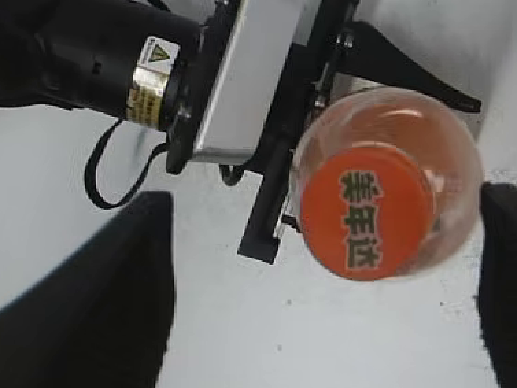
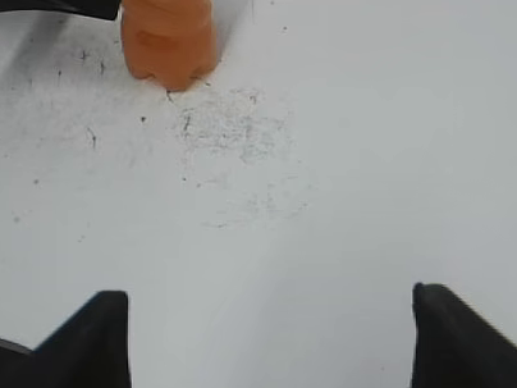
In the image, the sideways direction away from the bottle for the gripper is right.
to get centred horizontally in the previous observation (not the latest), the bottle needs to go left.
